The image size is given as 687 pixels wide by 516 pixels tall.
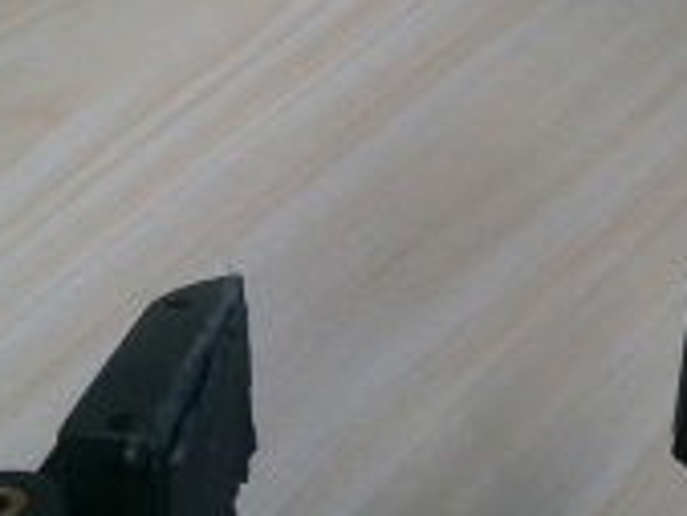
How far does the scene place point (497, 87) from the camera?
19.6cm

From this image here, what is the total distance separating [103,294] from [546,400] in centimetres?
8.4

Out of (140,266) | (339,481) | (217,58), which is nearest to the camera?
(339,481)

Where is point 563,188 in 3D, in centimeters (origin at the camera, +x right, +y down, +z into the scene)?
(4.6, -1.4, 18.2)

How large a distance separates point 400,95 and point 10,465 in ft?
0.35

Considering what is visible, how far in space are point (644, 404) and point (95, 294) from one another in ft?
0.34

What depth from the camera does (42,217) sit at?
6.93 inches

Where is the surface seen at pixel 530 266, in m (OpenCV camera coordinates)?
(0.037, 0.002, 0.172)

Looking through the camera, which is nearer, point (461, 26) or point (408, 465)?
point (408, 465)

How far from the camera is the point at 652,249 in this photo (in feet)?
0.57

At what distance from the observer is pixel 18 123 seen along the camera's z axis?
0.19 m

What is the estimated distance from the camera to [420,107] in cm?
19.3

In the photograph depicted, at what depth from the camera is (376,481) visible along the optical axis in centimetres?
14.8

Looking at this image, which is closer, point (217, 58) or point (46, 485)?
point (46, 485)

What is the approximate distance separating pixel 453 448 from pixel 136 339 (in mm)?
79

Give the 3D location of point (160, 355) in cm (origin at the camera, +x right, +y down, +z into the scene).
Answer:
(-1.7, 0.9, 8.4)

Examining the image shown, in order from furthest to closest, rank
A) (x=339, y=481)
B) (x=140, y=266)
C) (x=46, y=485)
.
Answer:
(x=140, y=266) → (x=339, y=481) → (x=46, y=485)

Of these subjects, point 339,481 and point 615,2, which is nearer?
point 339,481

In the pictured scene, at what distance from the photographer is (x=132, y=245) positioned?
0.567 feet

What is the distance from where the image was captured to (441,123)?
7.50 inches

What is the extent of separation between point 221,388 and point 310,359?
7.2cm

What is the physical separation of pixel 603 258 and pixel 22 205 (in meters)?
0.12

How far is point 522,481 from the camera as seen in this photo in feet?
0.49
